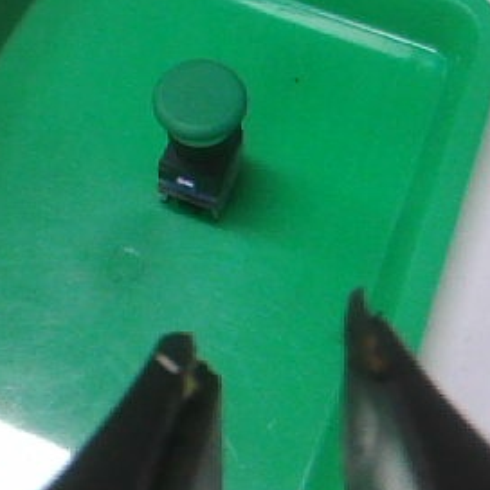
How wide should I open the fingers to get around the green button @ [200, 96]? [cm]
3.6 cm

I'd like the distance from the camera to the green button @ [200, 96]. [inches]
13.8 in

